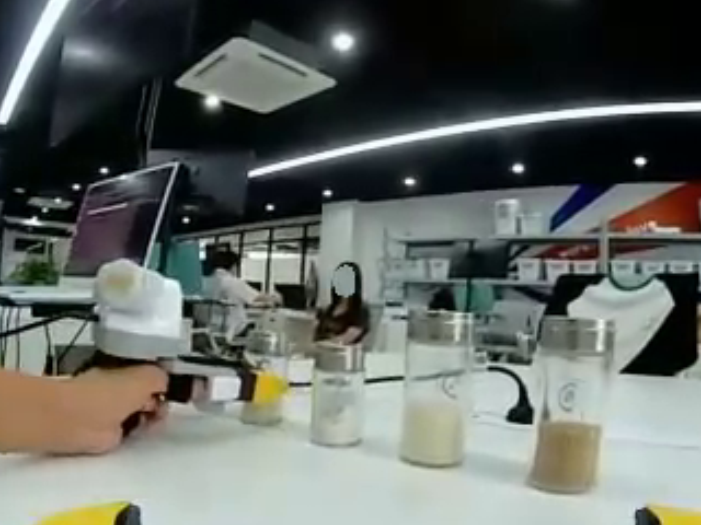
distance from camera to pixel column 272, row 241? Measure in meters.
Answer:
Around 6.009 m
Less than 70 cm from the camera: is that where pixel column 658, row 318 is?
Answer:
No
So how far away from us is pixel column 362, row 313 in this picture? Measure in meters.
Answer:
Around 2.887 m
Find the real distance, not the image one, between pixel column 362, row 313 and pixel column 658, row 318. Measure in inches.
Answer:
Around 82.7 in
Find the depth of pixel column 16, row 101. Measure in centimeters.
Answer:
Around 324.9 cm
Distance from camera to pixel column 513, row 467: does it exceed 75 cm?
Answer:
No
